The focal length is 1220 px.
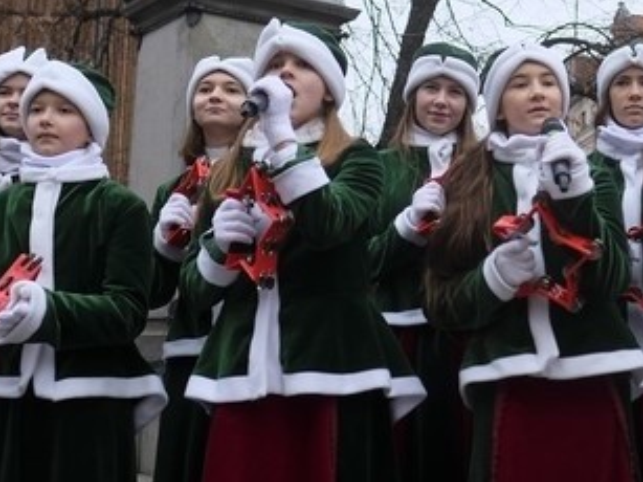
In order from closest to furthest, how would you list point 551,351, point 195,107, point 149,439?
1. point 551,351
2. point 195,107
3. point 149,439

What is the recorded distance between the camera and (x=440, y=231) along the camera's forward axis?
3.71 m

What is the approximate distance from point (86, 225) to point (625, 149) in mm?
1889

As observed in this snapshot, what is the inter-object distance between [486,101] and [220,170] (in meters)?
0.87

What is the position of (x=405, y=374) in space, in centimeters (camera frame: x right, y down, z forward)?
(26, 41, 377)

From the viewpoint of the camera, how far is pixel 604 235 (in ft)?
11.0

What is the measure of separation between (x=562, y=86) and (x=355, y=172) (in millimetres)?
695

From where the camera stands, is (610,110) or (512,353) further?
(610,110)

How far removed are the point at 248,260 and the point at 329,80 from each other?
75cm

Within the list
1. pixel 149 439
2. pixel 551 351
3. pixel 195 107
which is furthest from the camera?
pixel 149 439

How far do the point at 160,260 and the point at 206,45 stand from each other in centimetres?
329

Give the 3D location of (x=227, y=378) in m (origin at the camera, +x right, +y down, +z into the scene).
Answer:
(-0.26, 0.38, 3.56)

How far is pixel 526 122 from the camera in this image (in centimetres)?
371

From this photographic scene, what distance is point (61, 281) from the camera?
3773mm

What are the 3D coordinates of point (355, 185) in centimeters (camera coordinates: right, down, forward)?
(10, -16, 365)

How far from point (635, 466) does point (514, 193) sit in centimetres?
86

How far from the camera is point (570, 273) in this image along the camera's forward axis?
3314mm

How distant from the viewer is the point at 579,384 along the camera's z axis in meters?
3.39

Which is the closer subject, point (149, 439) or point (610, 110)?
point (610, 110)

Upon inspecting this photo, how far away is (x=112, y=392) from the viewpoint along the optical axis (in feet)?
12.0

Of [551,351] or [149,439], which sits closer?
[551,351]

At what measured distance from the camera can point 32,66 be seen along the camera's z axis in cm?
472

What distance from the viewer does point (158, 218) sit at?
4411 millimetres
